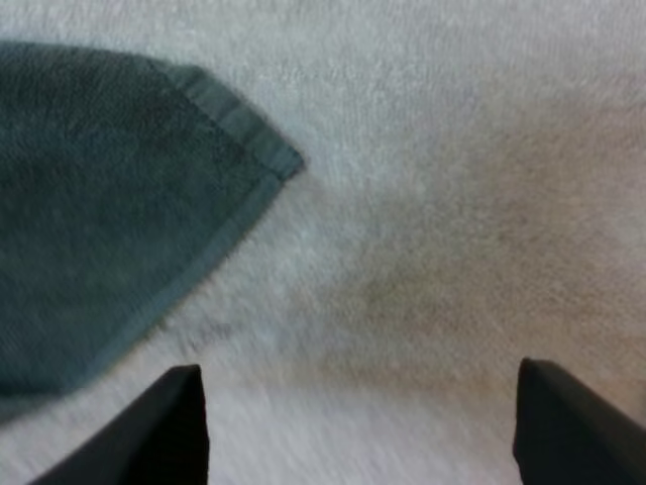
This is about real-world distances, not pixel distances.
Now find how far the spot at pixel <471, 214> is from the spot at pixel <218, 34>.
Somewhere around 13.9 cm.

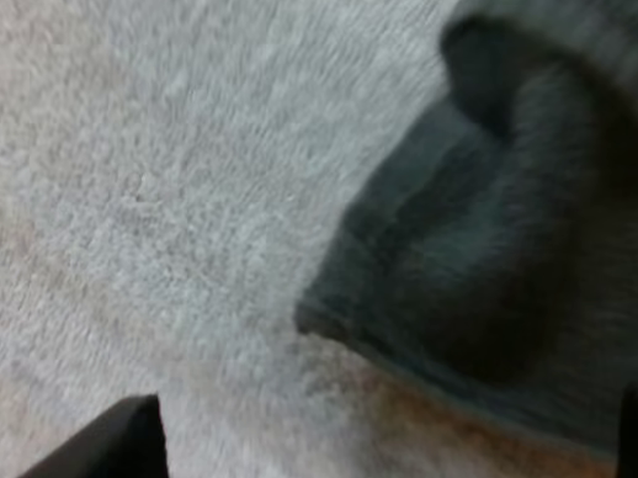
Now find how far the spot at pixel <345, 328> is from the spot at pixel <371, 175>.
Somewhere around 4.9 cm.

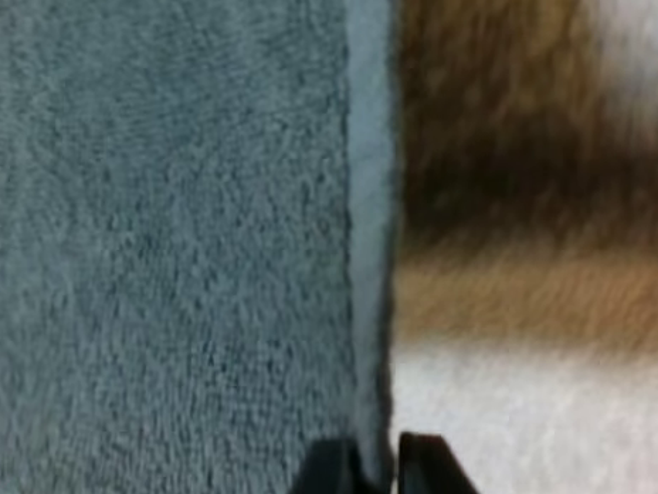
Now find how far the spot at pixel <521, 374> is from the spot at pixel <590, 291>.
Somewhere around 2.9 cm.

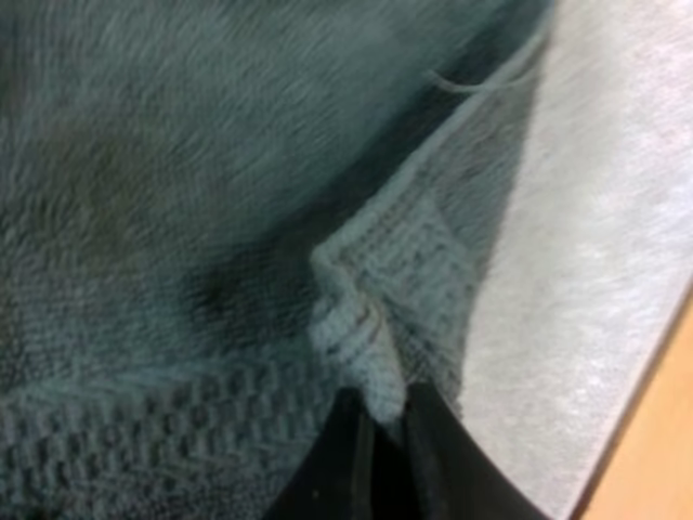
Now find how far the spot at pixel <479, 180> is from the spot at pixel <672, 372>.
Somewhere around 14.4 cm.

